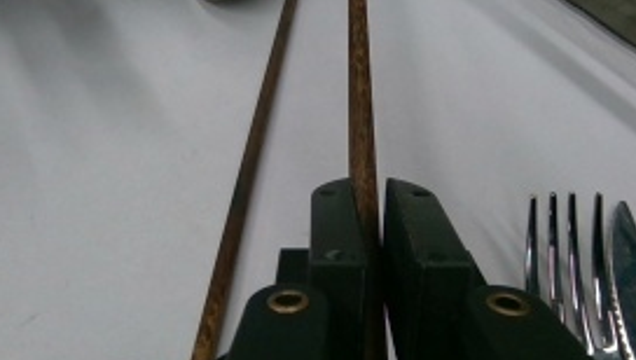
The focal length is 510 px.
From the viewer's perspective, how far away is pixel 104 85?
0.21 m

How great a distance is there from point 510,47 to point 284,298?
168 mm

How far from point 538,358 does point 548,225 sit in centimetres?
11.1

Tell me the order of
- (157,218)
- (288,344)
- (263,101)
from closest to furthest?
1. (288,344)
2. (157,218)
3. (263,101)

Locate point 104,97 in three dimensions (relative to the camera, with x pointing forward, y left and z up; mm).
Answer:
(204, 86, 33)

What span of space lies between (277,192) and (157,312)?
0.175 feet

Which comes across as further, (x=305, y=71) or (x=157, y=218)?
(x=305, y=71)

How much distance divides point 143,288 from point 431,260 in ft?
0.37

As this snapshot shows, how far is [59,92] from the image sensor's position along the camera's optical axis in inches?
8.14

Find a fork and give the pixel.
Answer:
[576,274]

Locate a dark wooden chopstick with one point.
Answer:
(358, 43)

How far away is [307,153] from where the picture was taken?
0.591ft

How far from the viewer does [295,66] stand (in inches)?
8.00

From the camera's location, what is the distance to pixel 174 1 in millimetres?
232

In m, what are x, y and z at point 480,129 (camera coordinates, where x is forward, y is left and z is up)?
(0.179, -0.057, 0.018)

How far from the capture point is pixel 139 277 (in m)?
0.16

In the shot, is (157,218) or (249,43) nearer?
(157,218)

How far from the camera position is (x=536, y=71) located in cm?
19.2

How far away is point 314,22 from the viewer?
0.22 meters
